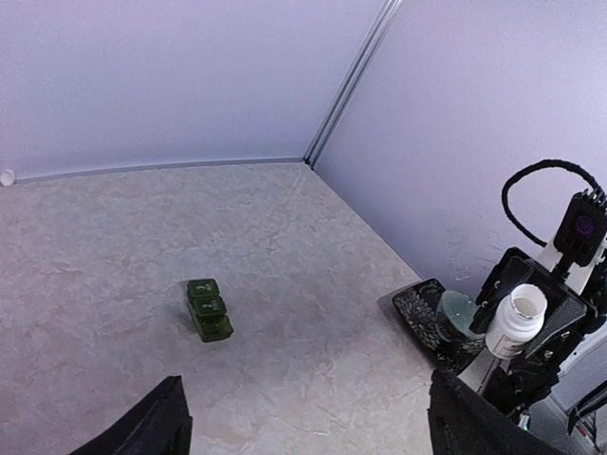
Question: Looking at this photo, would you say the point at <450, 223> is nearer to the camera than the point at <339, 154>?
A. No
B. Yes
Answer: B

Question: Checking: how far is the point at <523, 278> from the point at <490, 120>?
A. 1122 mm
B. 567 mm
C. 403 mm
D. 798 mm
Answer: B

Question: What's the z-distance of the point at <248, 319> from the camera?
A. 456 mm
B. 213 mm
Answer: A

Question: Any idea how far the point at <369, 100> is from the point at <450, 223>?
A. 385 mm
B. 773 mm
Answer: A

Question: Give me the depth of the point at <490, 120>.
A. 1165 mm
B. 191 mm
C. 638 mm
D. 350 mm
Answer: C

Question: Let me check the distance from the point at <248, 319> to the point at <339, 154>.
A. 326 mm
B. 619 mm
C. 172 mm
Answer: B

